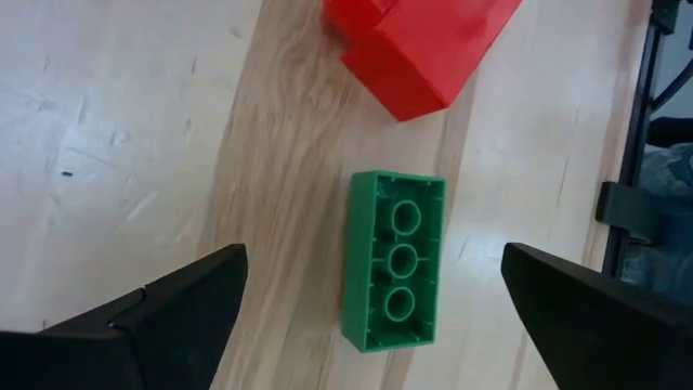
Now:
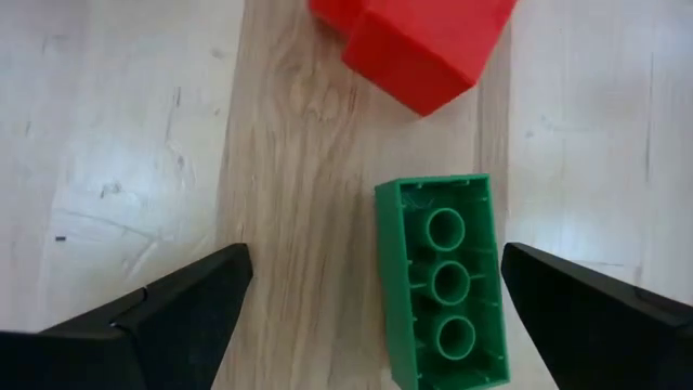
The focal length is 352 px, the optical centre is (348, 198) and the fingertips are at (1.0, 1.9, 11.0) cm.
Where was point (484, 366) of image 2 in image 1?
[417, 329]
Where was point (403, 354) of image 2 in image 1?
[357, 312]
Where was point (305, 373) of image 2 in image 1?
[269, 324]
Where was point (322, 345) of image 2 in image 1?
[287, 302]
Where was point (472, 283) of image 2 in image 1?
[419, 263]
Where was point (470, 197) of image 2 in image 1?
[428, 195]
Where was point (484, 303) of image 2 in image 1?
[425, 281]
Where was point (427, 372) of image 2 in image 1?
[373, 328]
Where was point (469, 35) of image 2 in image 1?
[451, 66]
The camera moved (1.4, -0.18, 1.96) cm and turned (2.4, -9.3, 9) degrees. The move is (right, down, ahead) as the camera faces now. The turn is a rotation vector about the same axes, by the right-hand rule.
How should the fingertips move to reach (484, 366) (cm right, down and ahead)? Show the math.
Match in image 1: (417, 329)
Lens distortion: small
With the camera's turn undone = (417, 329) rotated by (-2.4, 9.3, -9) degrees = (503, 335)
Disparity in y = 335 − 366 = -31 px
Pixels from centre = 335 − 198 = 137 px
Depth = (focal length × move down − pixels from centre × move ahead) ÷ disparity = (352 × (-0.18) − 137 × 1.96) ÷ (-31) = (-63.36 − 268.52) ÷ (-31) = -331.88 ÷ (-31) = 10.7 cm
Right of the camera = (x − centre x) × depth ÷ focal length = (484 − 348) × 10.7 ÷ 352 = 4.1 cm
Down from the camera = (y − centre y) × depth ÷ focal length = (366 − 198) × 10.7 ÷ 352 = 5.1 cm
Offset = (right, down, depth) − fingertips = (4.1, 5.1, 10.7) − (1.0, 1.9, 11.0) = (3.1, 3.2, -0.3) cm
Between the fingers? no
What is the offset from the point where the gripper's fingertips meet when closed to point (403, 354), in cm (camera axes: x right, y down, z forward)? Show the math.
Match in image 1: (357, 312)
Lens distortion: small
With the camera's turn undone = (357, 312) rotated by (-2.4, 9.3, -9) degrees = (435, 324)
Disparity in x = 435 − 403 = 32 px
Pixels from centre = 435 − 348 = 87 px
Depth = (focal length × move right − pixels from centre × move ahead) ÷ disparity = (352 × 1.4 − 87 × 1.96) ÷ 32 = (492.8 − 170.52) ÷ 32 = 322.28 ÷ 32 = 10.1 cm
Right of the camera = (x − centre x) × depth ÷ focal length = (403 − 348) × 10.1 ÷ 352 = 1.6 cm
Down from the camera = (y − centre y) × depth ÷ focal length = (354 − 198) × 10.1 ÷ 352 = 4.5 cm
Offset = (right, down, depth) − fingertips = (1.6, 4.5, 10.1) − (1.0, 1.9, 11.0) = (0.6, 2.6, -0.9) cm
Between the fingers? no
